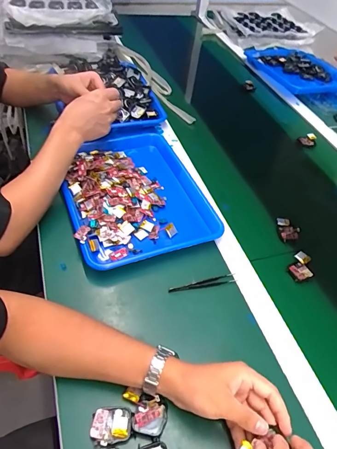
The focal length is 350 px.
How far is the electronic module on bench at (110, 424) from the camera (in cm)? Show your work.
Edges: (90, 427), (131, 427)
Physical span ≈ 4.8 cm
Span in pixels = 131 − 90 = 41 px
Depth = focal length × physical span ÷ span in pixels = 350 × 4.8 ÷ 41 = 41.0 cm
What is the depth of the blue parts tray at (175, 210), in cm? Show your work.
Edges: (78, 247), (213, 210)
Physical span ≈ 28.0 cm
Span in pixels = √((213 − 78)² + (247 − 210)²) = 140 px
Depth = focal length × physical span ÷ span in pixels = 350 × 28.0 ÷ 140 = 70.0 cm
